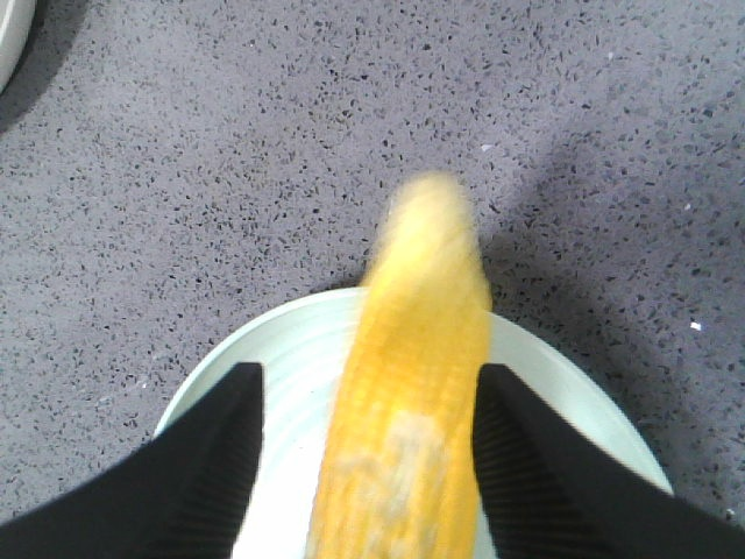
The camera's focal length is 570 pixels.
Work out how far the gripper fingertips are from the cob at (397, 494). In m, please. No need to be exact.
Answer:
My estimate: 0.05 m.
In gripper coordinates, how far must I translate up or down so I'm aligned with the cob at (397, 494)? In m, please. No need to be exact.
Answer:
Move 0.05 m down.
